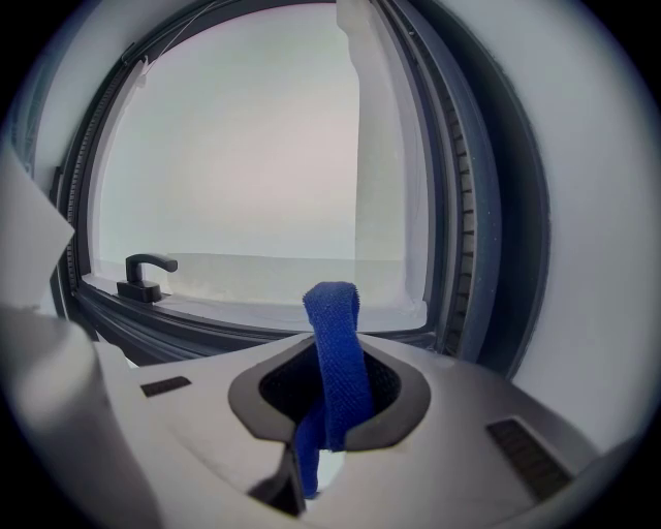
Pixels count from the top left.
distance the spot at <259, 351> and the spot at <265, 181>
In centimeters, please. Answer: 16.1 cm
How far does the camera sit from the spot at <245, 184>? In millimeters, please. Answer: 152 mm
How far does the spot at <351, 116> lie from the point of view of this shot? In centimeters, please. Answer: 14.2 cm
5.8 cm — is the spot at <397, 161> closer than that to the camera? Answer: no
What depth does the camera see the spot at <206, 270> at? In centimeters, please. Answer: 16.3 cm
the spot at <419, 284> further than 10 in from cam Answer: no
